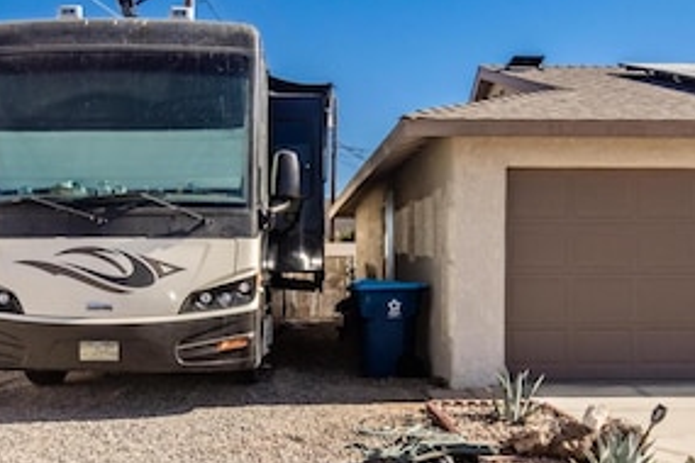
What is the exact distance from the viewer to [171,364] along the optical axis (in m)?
6.79

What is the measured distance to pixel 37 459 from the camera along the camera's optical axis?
5.52 metres

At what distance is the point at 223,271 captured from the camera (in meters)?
6.81

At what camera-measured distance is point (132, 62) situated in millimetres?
6936

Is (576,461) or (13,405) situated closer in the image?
(576,461)

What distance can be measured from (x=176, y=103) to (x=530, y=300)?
3.95 m

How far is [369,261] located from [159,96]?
37.4 ft

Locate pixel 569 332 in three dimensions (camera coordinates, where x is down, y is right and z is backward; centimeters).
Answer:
(98, 215, -856)

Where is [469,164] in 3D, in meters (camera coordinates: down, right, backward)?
(-0.64, 1.14, -8.23)

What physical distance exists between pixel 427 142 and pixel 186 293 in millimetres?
3673

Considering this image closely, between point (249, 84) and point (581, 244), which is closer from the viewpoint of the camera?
point (249, 84)

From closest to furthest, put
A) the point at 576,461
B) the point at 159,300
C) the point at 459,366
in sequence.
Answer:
the point at 576,461 → the point at 159,300 → the point at 459,366

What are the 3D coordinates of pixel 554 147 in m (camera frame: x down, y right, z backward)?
(-0.81, 1.97, -8.33)

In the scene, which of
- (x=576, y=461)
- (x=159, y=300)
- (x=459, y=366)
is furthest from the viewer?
(x=459, y=366)

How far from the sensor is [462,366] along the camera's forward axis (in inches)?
323

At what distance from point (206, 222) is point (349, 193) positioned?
836cm

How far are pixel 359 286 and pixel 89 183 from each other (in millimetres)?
3340

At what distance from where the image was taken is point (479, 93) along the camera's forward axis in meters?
14.8

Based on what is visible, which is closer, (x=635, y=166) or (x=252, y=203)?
(x=252, y=203)

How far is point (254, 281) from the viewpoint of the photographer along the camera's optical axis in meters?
7.00

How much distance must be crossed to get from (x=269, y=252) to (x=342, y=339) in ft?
17.1

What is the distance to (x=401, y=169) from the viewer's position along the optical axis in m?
12.0

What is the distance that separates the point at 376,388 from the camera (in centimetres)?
832
